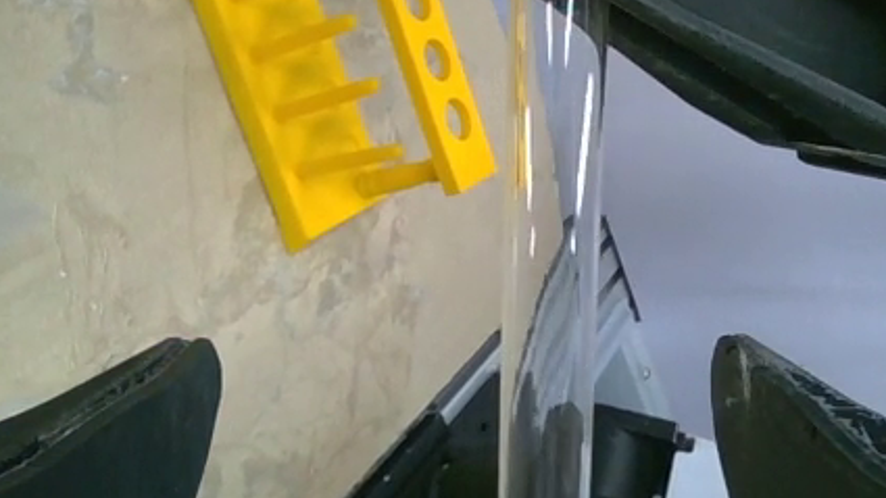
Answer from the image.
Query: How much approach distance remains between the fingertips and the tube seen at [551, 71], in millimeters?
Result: 39
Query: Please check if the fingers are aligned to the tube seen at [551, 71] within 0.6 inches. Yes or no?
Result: no
